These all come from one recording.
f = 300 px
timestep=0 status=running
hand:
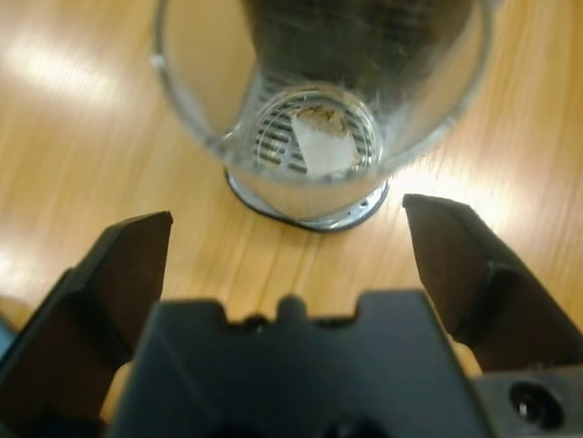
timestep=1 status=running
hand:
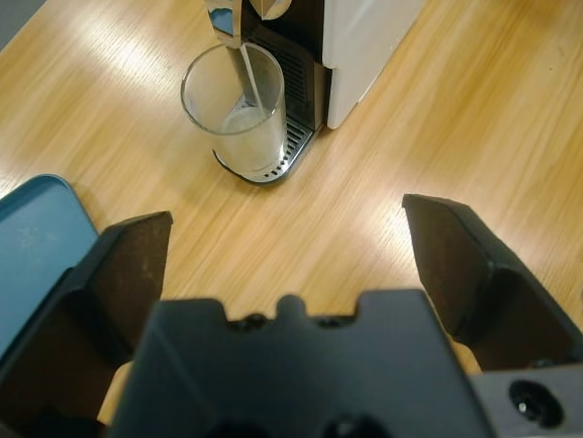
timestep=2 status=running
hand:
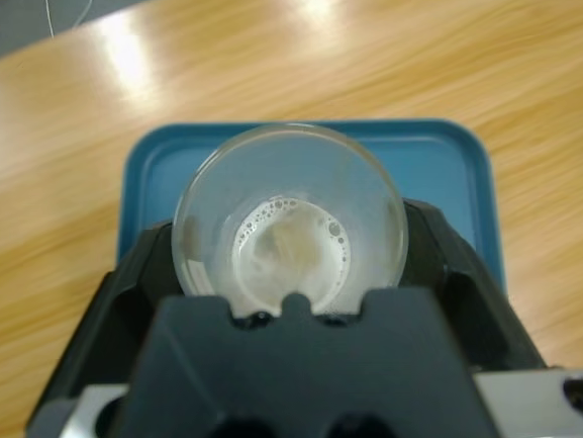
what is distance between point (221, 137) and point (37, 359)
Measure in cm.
approximately 18.9 cm

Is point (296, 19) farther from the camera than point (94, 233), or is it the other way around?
point (296, 19)

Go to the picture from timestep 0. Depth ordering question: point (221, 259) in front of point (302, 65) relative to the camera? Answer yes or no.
no

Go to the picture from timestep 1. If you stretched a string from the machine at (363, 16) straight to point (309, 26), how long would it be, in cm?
approximately 4.5 cm

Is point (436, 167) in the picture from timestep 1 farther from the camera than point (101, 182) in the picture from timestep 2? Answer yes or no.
yes

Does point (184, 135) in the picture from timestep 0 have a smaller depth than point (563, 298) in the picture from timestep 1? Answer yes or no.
yes

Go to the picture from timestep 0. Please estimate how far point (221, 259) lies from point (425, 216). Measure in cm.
approximately 11.2 cm

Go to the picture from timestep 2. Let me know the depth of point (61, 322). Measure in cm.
approximately 19.1 cm

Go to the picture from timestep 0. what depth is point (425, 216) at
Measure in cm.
approximately 10.2 cm

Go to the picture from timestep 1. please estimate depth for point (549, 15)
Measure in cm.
approximately 33.6 cm

